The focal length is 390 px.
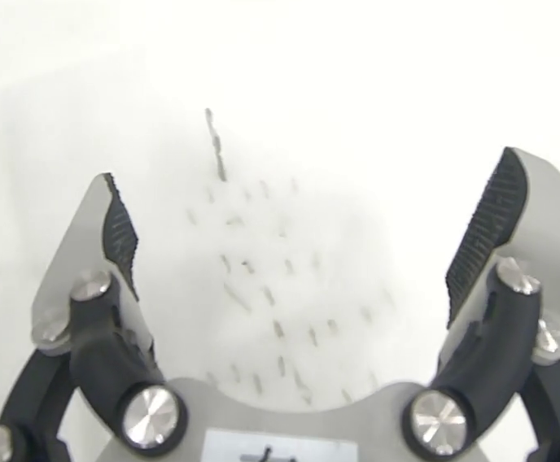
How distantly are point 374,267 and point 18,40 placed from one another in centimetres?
19.8

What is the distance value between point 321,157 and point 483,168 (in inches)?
3.51

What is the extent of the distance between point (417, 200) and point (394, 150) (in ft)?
0.090

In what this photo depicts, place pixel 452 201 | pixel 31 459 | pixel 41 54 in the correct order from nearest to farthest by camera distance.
pixel 31 459
pixel 41 54
pixel 452 201

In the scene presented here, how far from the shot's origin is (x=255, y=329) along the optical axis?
0.577 ft

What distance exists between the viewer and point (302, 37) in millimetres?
188

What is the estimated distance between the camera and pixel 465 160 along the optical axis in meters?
0.199

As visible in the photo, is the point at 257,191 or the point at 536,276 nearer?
the point at 536,276

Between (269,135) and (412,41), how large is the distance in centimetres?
9.9

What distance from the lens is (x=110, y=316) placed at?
7.9cm

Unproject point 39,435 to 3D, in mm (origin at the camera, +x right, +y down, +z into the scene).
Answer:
(-45, 38, 77)

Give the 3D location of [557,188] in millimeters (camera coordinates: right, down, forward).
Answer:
(62, -9, 84)

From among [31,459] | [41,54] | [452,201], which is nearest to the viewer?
[31,459]

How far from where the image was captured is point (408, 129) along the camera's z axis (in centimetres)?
19.4

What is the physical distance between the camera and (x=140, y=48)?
0.173 m

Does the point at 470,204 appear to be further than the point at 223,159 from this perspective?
Yes

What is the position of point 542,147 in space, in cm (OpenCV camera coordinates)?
(14.8, -4.6, 20.9)

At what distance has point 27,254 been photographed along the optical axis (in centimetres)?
16.3

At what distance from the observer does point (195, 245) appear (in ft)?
0.567

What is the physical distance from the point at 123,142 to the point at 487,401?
160 millimetres

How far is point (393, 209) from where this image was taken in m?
0.190

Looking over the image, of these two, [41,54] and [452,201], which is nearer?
[41,54]

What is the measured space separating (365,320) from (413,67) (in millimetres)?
132
